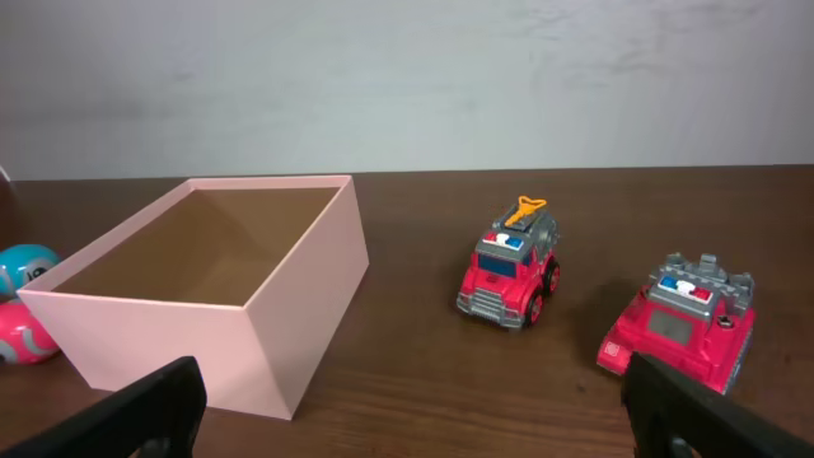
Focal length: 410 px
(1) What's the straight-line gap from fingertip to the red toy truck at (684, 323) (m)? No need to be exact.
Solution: 0.20
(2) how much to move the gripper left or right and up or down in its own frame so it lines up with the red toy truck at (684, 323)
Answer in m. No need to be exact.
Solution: right 0.16, then down 0.07
